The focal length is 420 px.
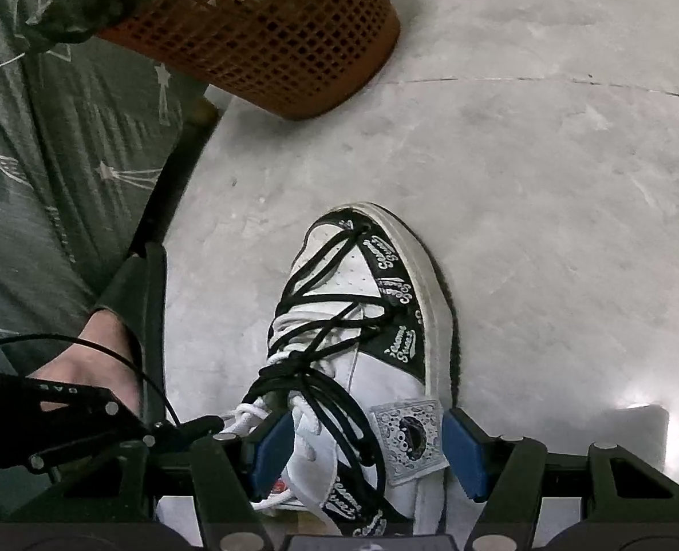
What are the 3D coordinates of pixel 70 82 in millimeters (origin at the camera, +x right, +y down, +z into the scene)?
(-332, -246, 410)

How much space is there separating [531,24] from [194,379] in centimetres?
48.6

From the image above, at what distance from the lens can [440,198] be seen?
1.009 ft

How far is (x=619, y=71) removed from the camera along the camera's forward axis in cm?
24.0

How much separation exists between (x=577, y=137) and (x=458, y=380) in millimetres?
186

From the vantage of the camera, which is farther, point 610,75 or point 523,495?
point 610,75

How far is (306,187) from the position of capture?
0.411 m

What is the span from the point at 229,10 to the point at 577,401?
1.240ft

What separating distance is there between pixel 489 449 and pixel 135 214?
1.816 ft

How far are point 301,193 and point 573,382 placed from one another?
11.80 inches

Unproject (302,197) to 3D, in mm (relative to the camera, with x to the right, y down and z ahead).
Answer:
(-37, -76, 410)

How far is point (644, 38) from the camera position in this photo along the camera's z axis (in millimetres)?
231

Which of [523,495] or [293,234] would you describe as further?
[293,234]

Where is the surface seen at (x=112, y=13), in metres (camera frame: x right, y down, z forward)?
(-0.164, -0.192, 0.232)

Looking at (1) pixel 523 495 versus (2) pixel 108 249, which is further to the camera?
(2) pixel 108 249

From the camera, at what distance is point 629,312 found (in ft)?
0.656

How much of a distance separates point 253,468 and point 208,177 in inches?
20.51

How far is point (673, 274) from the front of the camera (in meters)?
0.188

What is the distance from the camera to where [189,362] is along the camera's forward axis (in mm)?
453

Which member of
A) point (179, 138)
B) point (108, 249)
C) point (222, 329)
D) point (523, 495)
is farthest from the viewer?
point (179, 138)

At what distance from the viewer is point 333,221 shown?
289mm

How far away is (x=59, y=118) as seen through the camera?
411 millimetres

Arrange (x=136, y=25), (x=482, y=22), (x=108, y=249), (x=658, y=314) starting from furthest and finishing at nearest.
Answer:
(x=108, y=249), (x=482, y=22), (x=136, y=25), (x=658, y=314)
